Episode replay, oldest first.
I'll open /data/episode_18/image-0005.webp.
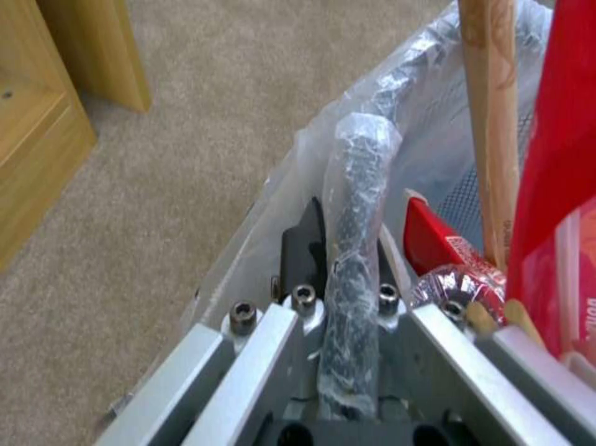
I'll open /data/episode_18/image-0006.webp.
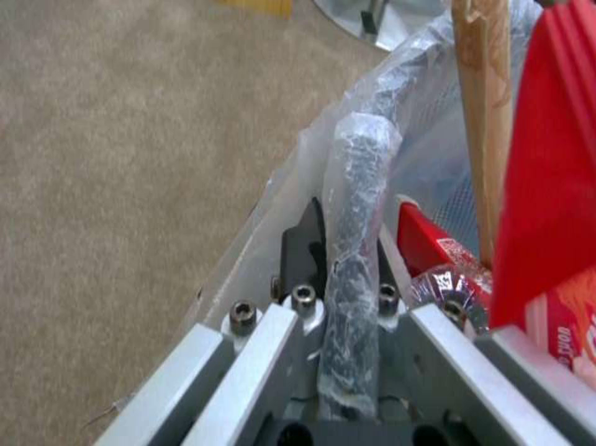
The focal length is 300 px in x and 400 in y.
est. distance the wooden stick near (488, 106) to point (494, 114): 0.4 cm
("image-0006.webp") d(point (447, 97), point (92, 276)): 47.5 cm
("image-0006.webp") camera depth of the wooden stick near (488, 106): 9.7 cm
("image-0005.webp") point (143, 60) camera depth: 65.7 cm
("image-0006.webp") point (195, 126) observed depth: 60.8 cm
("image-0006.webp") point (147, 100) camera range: 61.8 cm
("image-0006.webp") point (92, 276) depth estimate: 43.2 cm
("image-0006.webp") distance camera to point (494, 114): 9.9 cm
